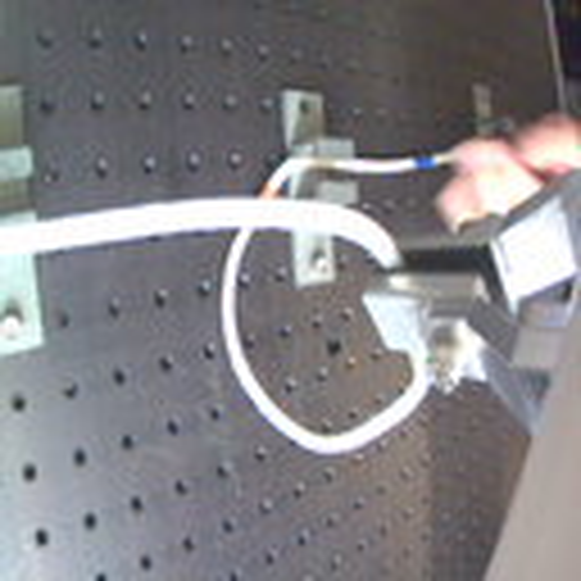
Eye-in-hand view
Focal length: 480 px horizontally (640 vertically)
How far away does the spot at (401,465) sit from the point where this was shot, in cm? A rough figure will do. 34 cm.
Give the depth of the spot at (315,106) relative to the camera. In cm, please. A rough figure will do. 29 cm.
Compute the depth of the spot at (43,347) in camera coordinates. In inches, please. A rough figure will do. 8 in.
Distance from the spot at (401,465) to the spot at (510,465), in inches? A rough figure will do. 7 in.
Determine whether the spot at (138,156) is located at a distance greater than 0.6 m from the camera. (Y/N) N.
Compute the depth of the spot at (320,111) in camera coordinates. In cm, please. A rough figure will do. 29 cm.
